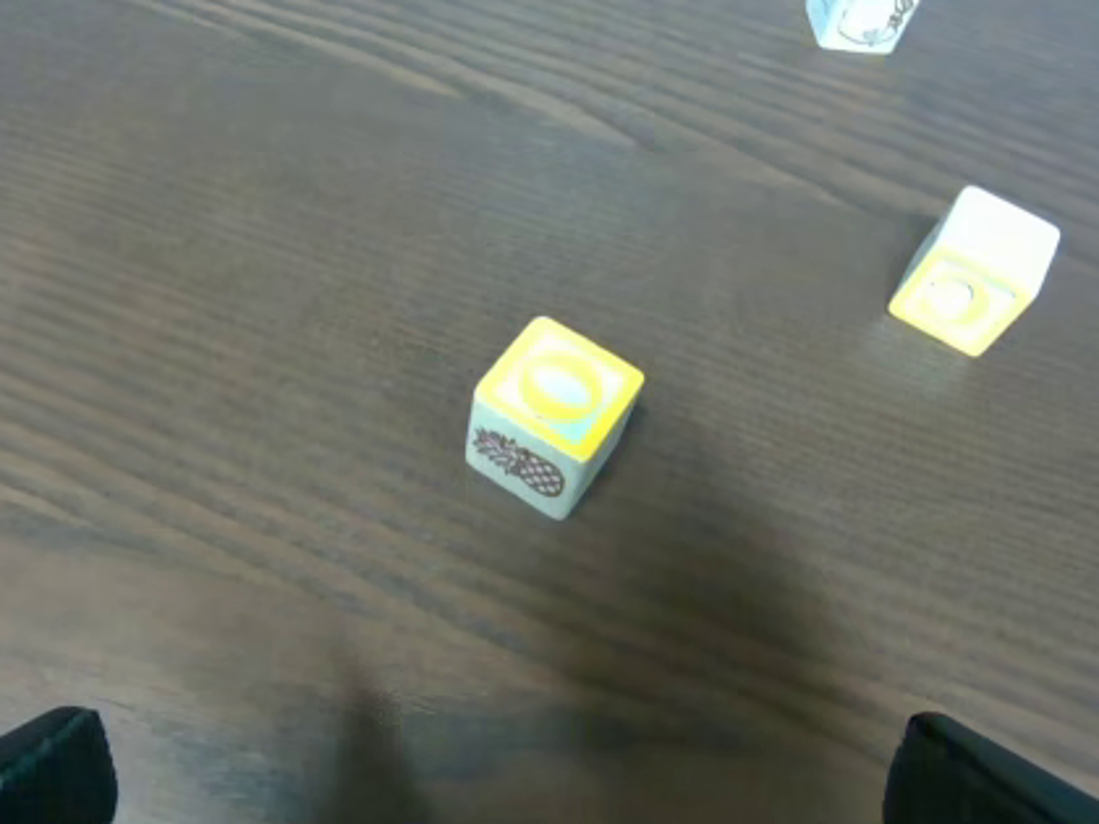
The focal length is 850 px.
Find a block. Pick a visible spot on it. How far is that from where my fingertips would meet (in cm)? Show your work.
Where the fingertips would meet: at (485, 757), depth ~ 9.5 cm
Block: at (558, 388), depth ~ 19.2 cm
Forward = object depth - fingertip depth = 19.2 - 9.5 = 9.7 cm
Right of the fingertips ~ 1.6 cm
Down from the fingertips ~ -4.9 cm
Straight-line distance = sqrt(forward**2 + right**2 + down**2) = sqrt(9.7**2 + 1.6**2 + (-4.9)**2) = 11.0 cm
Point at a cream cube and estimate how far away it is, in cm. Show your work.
Location: (872, 24)
Edge pixels: (809, 19), (909, 19)
Size in the image = 909 - 809 = 100 px
Real size ~ 3.5 cm
Depth = focal length * real size / size in the image = 850 * 3.5 / 100 = 29.8 cm
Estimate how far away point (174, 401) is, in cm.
21.5
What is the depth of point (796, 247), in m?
0.27
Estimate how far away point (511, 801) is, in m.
0.17
